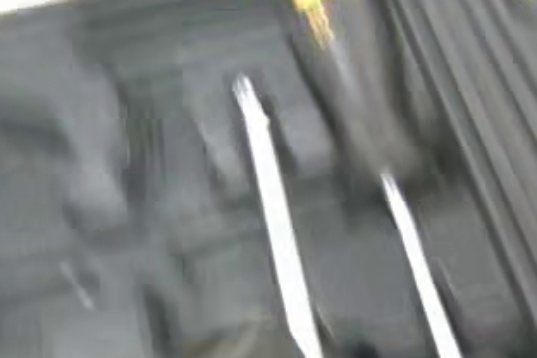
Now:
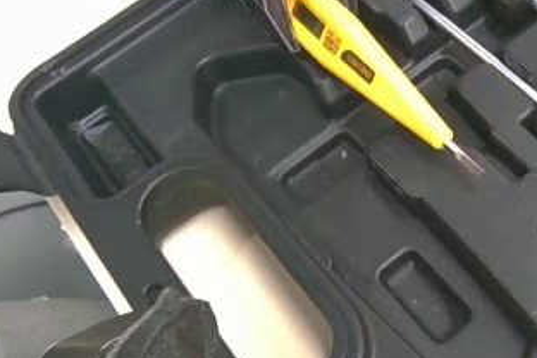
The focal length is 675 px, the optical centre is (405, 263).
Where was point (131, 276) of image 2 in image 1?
out of view
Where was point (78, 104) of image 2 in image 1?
out of view
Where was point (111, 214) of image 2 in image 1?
out of view
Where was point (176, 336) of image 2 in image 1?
on the gripper
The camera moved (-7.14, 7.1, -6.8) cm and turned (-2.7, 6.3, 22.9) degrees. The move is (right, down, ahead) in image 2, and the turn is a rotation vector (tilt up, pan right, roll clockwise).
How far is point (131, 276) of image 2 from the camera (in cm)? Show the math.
Same point in image 1: out of view, so can't triangulate
Estimated depth ≈ 18.9 cm
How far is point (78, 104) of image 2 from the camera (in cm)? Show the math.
Same point in image 1: out of view, so can't triangulate
Estimated depth ≈ 23.2 cm
